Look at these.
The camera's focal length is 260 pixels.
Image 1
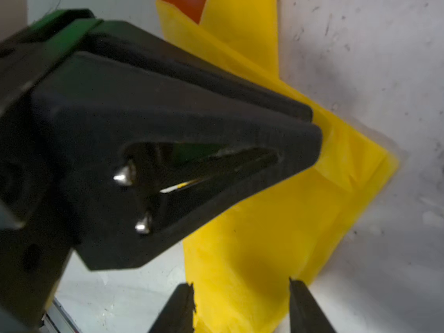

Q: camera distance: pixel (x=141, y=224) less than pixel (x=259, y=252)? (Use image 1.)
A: Yep.
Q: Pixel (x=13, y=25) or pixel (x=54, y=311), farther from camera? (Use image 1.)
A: Pixel (x=54, y=311) is the more distant one.
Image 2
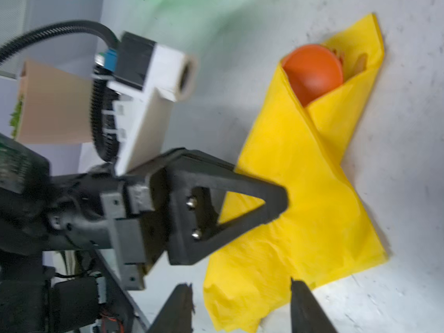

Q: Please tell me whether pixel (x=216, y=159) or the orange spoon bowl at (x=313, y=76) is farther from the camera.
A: pixel (x=216, y=159)
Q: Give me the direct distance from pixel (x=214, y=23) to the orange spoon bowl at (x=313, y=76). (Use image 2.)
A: That's roughly 0.158 meters.
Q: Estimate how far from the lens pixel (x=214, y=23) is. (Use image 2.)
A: Roughly 0.267 meters from the viewpoint.
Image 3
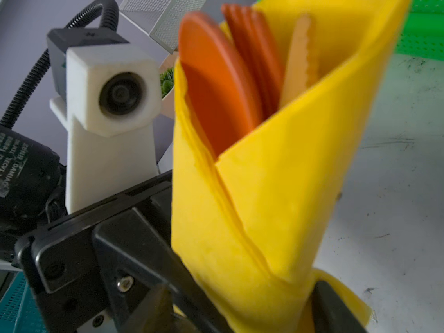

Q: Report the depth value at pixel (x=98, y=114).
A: It's roughly 0.110 meters from the lens.
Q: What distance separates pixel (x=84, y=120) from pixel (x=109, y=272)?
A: Roughly 0.065 meters in a straight line.
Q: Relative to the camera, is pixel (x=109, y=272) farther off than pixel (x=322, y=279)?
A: Yep.
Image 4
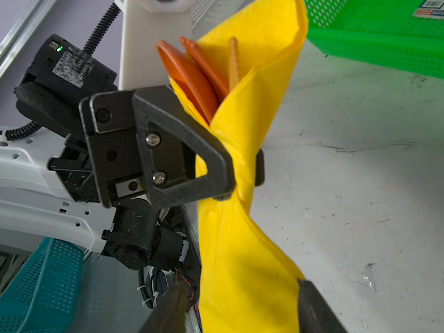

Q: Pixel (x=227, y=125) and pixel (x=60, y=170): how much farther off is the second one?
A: 0.177 meters, approximately.
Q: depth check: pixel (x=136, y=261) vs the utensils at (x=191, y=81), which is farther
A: Pixel (x=136, y=261) is farther.
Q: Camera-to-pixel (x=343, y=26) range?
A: 0.459 meters from the camera.
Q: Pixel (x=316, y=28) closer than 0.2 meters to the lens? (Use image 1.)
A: Yep.
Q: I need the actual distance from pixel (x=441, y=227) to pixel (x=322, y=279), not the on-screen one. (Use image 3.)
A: It comes to 0.191 meters.
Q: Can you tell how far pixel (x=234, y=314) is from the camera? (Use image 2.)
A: Depth: 0.197 meters.
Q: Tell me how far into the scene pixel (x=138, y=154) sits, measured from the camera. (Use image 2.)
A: Close to 0.183 meters.
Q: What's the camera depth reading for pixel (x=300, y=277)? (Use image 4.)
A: 0.104 meters, roughly.
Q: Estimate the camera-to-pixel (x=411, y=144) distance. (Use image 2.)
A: Its depth is about 0.134 meters.
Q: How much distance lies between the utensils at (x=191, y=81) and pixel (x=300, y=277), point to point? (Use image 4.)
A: That's roughly 0.085 meters.
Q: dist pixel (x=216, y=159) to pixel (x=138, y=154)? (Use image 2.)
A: It comes to 0.055 meters.
